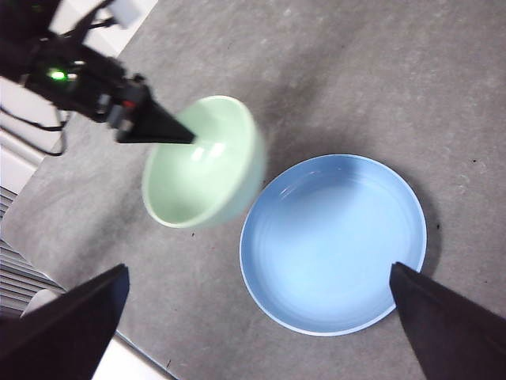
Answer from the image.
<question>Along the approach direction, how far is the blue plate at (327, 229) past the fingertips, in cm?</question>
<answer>25.2 centimeters.</answer>
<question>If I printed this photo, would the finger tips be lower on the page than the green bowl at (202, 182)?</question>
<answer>Yes.</answer>
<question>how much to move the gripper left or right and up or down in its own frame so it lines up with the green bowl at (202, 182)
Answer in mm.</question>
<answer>Left 68 millimeters and down 74 millimeters.</answer>
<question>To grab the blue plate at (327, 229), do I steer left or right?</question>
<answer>Right.</answer>
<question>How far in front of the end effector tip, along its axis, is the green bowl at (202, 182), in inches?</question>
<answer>11.6 inches.</answer>
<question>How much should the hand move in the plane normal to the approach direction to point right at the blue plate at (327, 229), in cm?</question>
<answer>Right 7.6 centimeters and down 11.5 centimeters.</answer>
